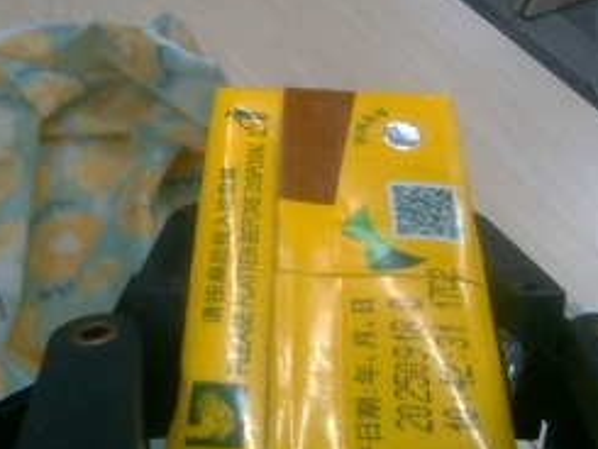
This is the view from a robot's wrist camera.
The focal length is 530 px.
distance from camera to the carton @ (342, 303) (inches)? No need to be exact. Depth: 3in.
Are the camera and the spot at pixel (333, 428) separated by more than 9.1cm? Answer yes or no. no
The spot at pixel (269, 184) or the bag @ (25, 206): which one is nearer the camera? The nearer one is the spot at pixel (269, 184).
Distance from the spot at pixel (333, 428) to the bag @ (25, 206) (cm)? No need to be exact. Approximately 27cm.
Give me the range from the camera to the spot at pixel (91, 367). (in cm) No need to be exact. It's about 6cm away.
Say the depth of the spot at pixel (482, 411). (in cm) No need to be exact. Estimated at 7cm.
